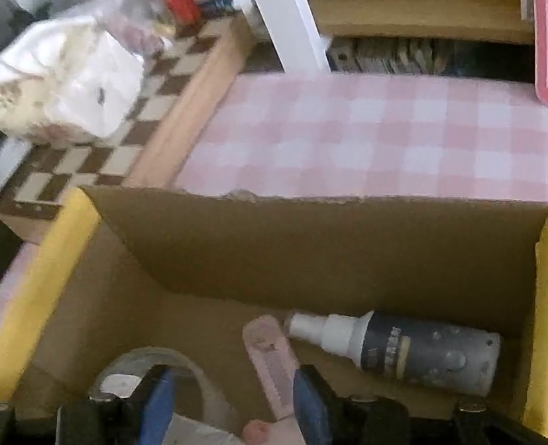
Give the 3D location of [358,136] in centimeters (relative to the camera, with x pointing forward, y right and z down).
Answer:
(38.4, 6.7, -6.8)

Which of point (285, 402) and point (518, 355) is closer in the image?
point (518, 355)

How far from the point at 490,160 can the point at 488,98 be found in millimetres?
69

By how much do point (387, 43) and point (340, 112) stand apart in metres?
0.133

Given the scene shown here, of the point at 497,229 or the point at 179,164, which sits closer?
the point at 497,229

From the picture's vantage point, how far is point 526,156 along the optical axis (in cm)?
32.4

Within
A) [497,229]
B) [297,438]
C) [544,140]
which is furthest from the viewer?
[544,140]

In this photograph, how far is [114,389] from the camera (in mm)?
247

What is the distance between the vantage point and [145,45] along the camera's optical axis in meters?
0.454

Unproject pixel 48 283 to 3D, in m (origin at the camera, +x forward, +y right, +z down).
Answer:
(0.236, -0.117, 0.030)

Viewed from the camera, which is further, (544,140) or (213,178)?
(213,178)

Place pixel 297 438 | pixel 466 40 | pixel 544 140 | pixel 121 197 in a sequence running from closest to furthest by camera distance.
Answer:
pixel 297 438, pixel 121 197, pixel 544 140, pixel 466 40

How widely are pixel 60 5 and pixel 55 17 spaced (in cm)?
3.7

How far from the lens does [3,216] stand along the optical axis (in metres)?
0.402

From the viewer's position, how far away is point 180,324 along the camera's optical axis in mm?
324

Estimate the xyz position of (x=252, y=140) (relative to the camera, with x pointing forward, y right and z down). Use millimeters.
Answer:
(418, -18, -70)

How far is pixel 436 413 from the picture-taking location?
9.36 inches

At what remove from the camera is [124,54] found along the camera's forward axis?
0.408m

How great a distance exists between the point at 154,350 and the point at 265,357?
6.3 centimetres

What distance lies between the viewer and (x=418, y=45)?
466mm

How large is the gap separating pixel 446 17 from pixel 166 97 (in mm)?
256

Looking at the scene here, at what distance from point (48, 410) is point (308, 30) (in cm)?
37.1

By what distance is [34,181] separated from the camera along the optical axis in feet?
1.339
